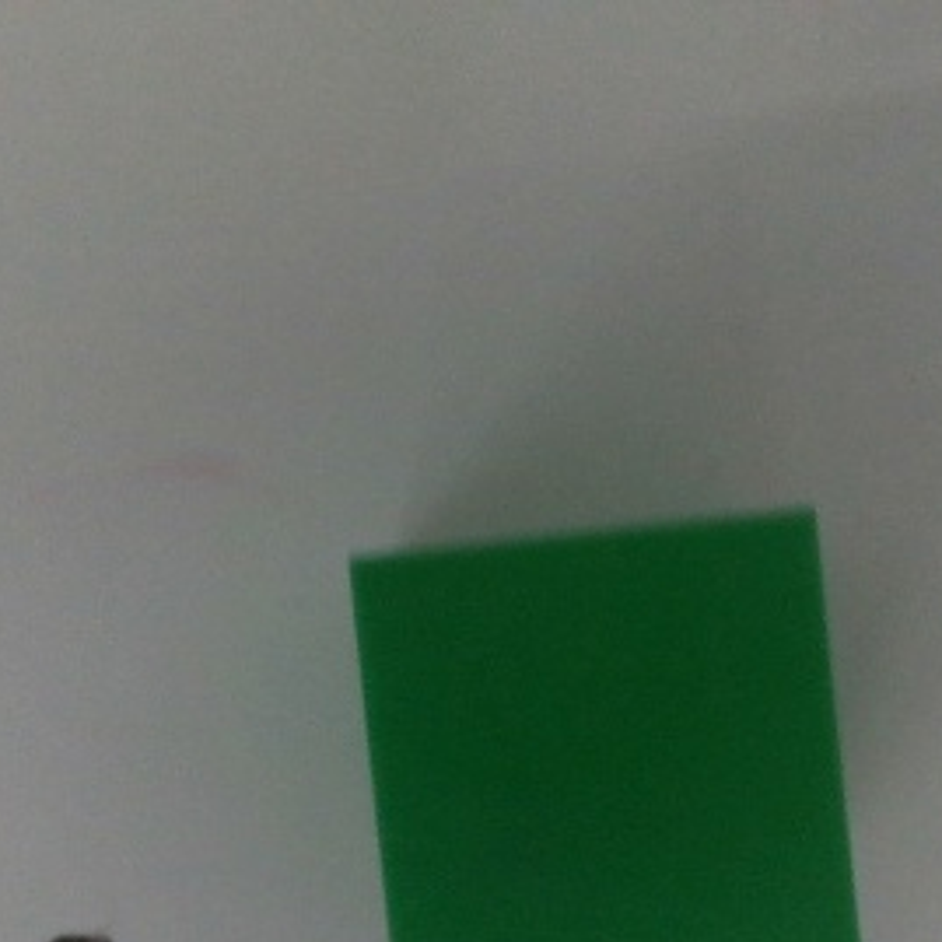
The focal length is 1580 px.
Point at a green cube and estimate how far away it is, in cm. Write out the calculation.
Pixel: (604, 765)
Edges: (377, 792), (833, 744)
Span in the image = √((833 − 377)² + (792 − 744)²) = 459 px
True span ≈ 4.7 cm
Depth = focal length × true span ÷ span in the image = 1580 × 4.7 ÷ 459 = 16.2 cm
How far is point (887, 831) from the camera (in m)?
0.21
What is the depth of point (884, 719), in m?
0.21
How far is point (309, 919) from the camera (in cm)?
21.1
